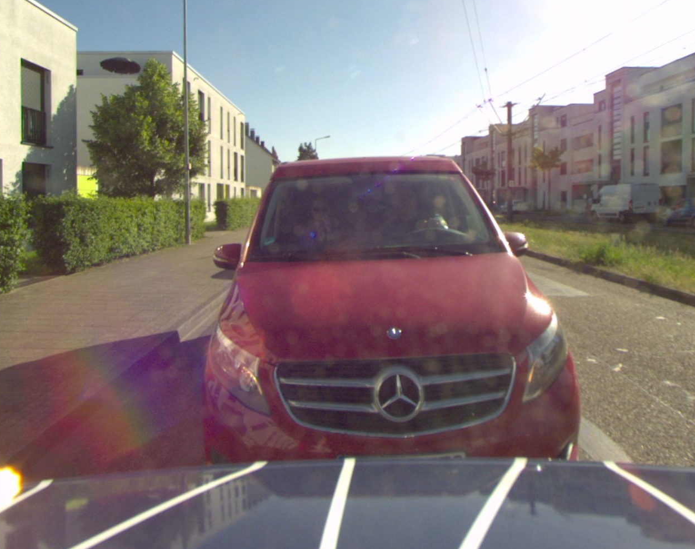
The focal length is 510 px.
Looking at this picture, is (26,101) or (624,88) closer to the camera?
(26,101)

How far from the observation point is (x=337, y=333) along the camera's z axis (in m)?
2.41

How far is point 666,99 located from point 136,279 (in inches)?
1668

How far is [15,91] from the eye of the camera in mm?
13098

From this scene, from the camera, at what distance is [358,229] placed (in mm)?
5901

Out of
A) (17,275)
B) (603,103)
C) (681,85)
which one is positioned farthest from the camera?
(603,103)

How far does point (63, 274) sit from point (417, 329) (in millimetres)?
9320

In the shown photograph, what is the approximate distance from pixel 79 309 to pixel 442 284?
21.2 feet

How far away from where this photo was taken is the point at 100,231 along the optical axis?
10.8 metres

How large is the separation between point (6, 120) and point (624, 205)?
31.9m

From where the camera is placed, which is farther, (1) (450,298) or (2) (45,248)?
(2) (45,248)

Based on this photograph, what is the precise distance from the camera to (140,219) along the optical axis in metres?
13.0

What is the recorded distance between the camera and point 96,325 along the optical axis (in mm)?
6693

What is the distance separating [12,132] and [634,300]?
14.9m

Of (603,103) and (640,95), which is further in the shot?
(603,103)

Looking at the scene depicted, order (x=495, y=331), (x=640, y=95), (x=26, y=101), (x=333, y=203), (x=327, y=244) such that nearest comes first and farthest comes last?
(x=495, y=331) < (x=333, y=203) < (x=327, y=244) < (x=26, y=101) < (x=640, y=95)

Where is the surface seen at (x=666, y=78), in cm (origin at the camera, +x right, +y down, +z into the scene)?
(2628, -1622, 3964)

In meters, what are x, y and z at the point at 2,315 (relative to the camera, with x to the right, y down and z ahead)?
(-4.73, 0.51, 7.11)

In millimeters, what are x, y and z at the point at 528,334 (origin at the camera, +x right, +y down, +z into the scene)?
(870, 274, 2480)

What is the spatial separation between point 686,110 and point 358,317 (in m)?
43.4

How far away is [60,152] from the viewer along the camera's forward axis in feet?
50.2

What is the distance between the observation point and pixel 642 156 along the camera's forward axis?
1637 inches

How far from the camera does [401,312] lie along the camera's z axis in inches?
101
